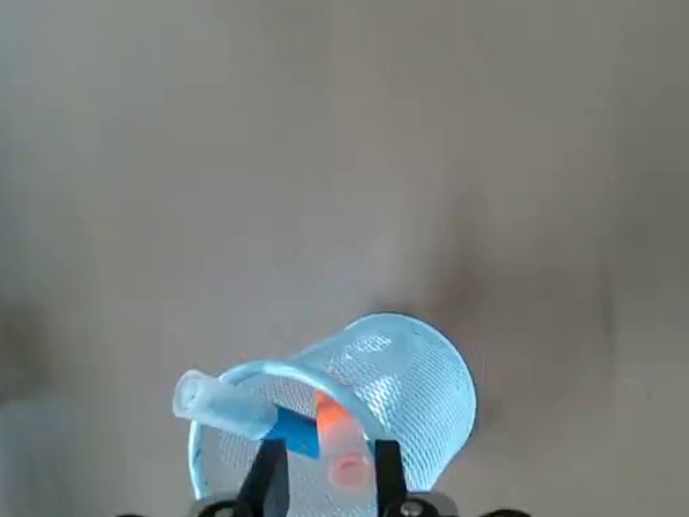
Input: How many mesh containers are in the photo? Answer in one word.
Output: One
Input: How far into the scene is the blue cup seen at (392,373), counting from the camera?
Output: Roughly 19.6 centimetres from the viewpoint.
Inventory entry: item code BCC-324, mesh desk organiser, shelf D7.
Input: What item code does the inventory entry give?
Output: BCC-324
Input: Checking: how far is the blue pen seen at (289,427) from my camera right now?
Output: The depth is 18.4 centimetres.
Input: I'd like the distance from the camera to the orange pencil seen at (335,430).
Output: It's roughly 17.0 centimetres from the lens.
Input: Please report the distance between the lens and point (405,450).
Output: About 17.6 centimetres from the camera.
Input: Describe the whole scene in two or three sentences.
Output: A light blue mesh container lies on its side on a plain greyish-tan surface. Inside its open end are pen-like items with translucent ends, one blue and one orange. The dark tips of a gripper reach in from the bottom edge.
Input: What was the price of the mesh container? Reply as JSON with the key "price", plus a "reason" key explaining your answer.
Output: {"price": null, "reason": "The price can't be told from the photo."}
